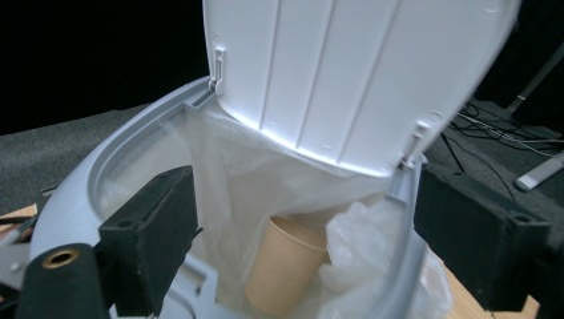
* **larger camera distance the surface at (x=341, y=150) or the surface at (x=81, y=180):** surface at (x=341, y=150)
* **camera-nearest of the surface at (x=150, y=166) and the surface at (x=43, y=180):** surface at (x=150, y=166)
* **distance camera to the surface at (x=342, y=69) (cm):** 18
* **distance from camera to the surface at (x=345, y=186) (cm):** 22
* **the surface at (x=43, y=148) depth (cm):** 117
